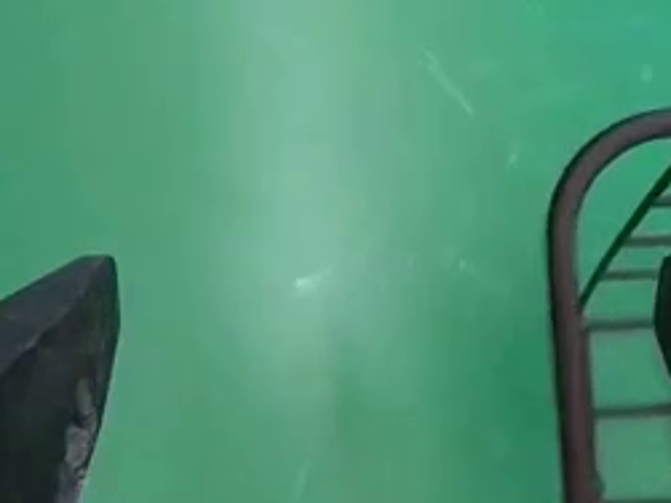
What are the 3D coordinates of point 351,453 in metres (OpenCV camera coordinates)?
(0.005, 0.059, 0.264)

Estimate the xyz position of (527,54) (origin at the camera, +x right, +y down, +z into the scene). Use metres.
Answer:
(0.061, -0.063, 0.273)

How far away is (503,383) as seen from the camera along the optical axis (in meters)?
0.262

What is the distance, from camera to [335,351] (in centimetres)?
26.7

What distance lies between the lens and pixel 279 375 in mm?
268

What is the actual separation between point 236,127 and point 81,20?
2.61 inches

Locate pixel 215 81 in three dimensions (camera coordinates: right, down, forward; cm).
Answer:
(-3.9, -5.6, 28.0)

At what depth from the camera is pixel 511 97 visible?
0.893 feet

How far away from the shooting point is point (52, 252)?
27.8 centimetres

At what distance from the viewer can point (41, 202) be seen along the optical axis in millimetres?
280

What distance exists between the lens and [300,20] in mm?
280

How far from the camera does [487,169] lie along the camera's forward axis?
0.270 meters

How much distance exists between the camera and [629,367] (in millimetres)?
260

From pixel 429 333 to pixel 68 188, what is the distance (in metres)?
0.124

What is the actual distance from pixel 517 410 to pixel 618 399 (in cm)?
2.9

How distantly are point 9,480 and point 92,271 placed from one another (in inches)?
1.09
